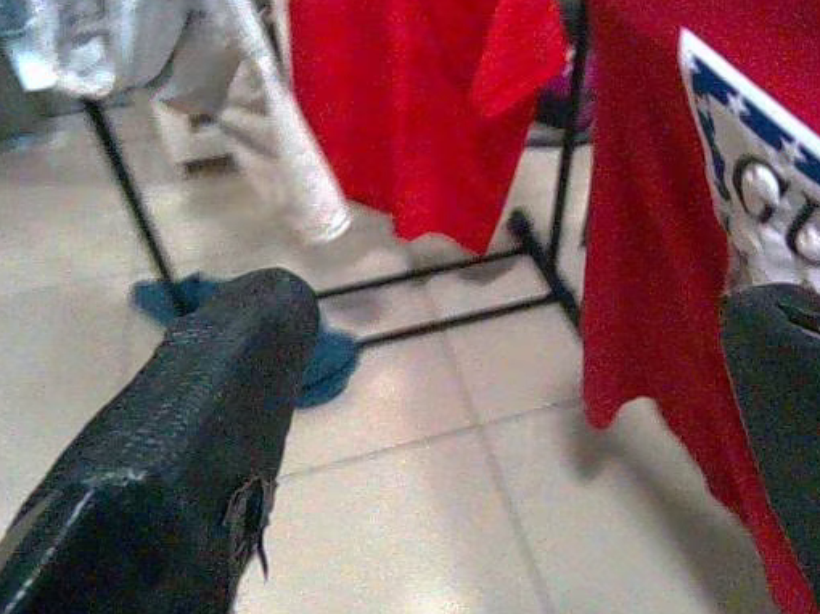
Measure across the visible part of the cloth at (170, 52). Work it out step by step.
Real span ~ 21.6 cm
Opposite edges: (76, 95), (255, 14)
Apparent span = sqrt((255 - 76)**2 + (95 - 14)**2) = 196 px
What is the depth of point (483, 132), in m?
0.891
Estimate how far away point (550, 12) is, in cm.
74.9
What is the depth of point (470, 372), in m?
1.118
